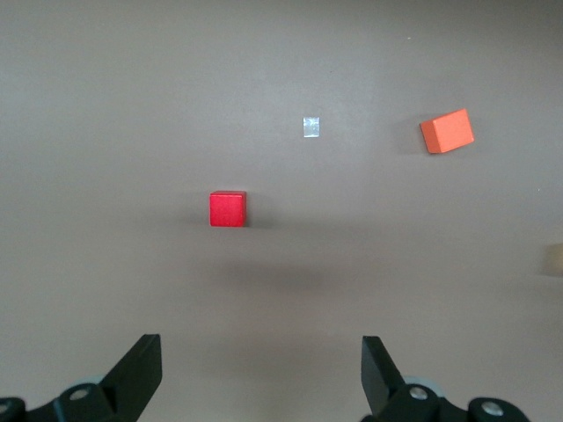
Based on this photo, what's the distance between the spot at x=179, y=380 and the spot at x=60, y=275? [mm]
Answer:
roughly 272 mm
I want to know how far the spot at x=26, y=364 is from the camera. [mm]
Answer:
roughly 598 mm
Report the depth value at the spot at x=97, y=280. [mm]
Answer:
roughly 572 mm
